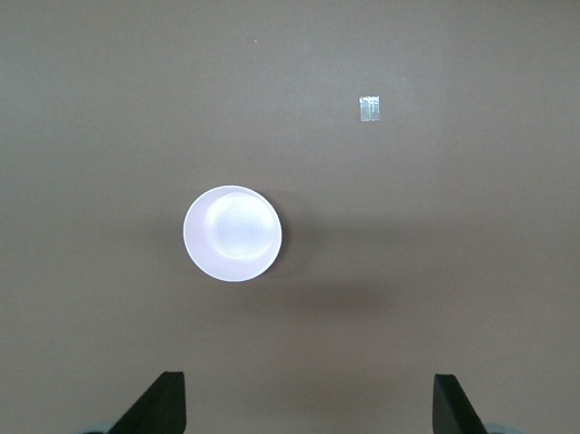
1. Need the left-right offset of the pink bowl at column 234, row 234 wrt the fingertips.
0.128 meters left.
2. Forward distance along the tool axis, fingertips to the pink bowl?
0.395 meters ahead.
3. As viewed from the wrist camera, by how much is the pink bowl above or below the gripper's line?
A correction of 0.012 meters up.
